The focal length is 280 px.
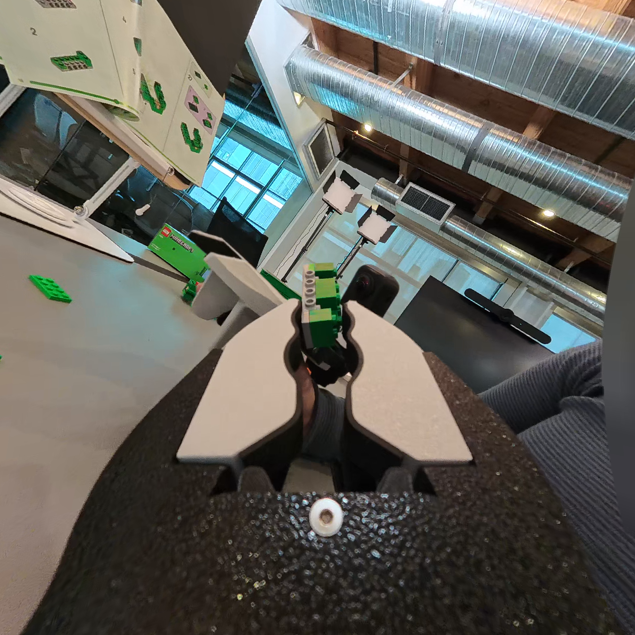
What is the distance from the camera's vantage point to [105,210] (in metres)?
3.097

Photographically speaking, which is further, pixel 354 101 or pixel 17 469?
pixel 354 101

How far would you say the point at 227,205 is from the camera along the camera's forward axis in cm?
157.3

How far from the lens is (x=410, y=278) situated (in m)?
4.567

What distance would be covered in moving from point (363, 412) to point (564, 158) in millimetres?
3112

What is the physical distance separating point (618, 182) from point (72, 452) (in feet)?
10.544

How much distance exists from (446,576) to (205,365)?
76 millimetres

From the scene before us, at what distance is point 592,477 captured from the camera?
0.607ft

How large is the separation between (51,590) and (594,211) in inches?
125.59

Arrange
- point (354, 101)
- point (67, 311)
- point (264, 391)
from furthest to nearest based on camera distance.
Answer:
point (354, 101) → point (67, 311) → point (264, 391)

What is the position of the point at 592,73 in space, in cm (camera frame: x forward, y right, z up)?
(162.3, 159.1, 140.6)

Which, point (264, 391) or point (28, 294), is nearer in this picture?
point (264, 391)

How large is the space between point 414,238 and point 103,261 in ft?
15.816

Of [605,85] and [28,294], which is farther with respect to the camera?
[605,85]

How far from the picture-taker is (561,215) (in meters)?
2.401

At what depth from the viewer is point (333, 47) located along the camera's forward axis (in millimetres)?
3324

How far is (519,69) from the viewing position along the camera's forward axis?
5.965ft

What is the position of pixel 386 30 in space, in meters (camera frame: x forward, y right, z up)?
(2.142, 0.515, 2.152)

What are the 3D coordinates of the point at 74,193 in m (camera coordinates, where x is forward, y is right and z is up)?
(2.431, -2.057, 1.041)

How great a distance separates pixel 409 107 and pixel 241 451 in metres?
3.279

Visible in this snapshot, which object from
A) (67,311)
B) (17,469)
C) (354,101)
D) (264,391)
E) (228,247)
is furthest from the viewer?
(354,101)

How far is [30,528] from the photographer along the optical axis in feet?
0.318

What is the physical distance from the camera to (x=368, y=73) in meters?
2.731
